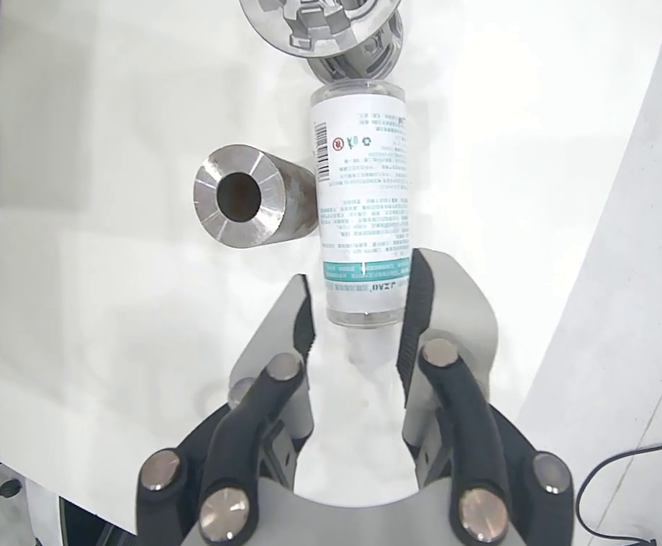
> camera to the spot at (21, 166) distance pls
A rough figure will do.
223 millimeters.
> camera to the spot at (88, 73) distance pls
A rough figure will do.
196 millimeters.
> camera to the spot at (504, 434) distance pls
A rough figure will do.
74 millimeters.
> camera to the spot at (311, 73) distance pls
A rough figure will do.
163 millimeters.
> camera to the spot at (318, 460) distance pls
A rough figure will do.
208 millimeters.
